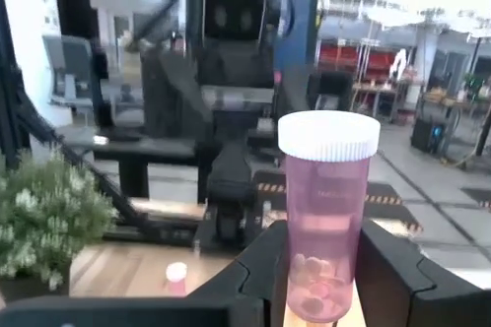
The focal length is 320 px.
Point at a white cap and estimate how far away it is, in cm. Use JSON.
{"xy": [348, 141], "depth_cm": 7.7}
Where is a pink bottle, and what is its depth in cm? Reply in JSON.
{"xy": [328, 138], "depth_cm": 7.9}
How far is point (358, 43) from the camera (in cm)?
454.4
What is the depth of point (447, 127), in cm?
453.6
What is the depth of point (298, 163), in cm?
8.5
